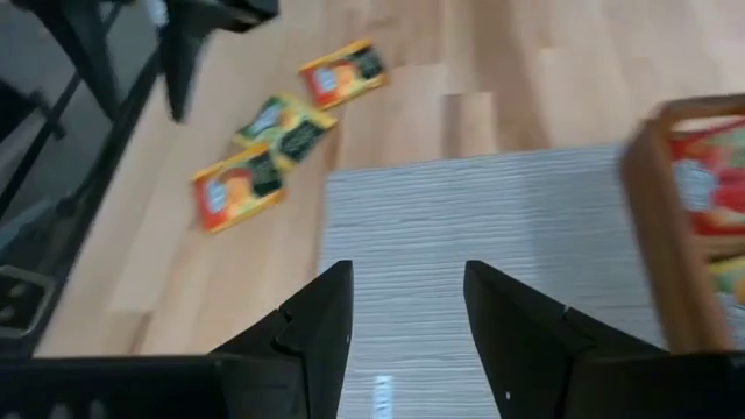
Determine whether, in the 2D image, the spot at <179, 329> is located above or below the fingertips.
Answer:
Below
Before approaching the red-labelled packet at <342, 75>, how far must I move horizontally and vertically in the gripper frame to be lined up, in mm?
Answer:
47 mm to the left and 50 mm up
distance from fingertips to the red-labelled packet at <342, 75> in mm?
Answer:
~305 mm
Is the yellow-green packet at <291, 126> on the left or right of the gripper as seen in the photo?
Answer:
Left
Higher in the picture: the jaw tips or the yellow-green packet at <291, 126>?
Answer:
The yellow-green packet at <291, 126>
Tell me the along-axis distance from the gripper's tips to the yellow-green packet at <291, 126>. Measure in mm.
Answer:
~259 mm
